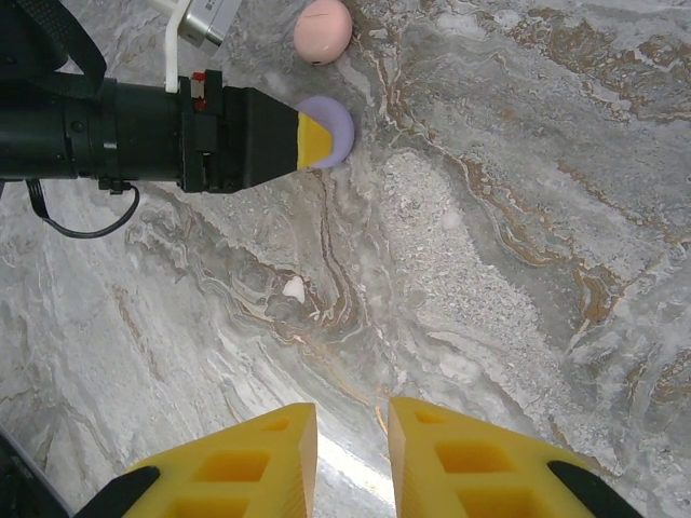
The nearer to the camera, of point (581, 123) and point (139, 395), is point (581, 123).
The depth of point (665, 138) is 22.1 cm.
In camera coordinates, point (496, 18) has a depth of 27.5 cm.
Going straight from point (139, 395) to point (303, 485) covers 37.7 cm.
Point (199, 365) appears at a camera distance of 36.0 cm.
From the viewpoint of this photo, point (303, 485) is 7.4 cm away.
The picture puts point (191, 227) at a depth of 38.8 cm.
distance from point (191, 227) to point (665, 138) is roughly 35.5 cm
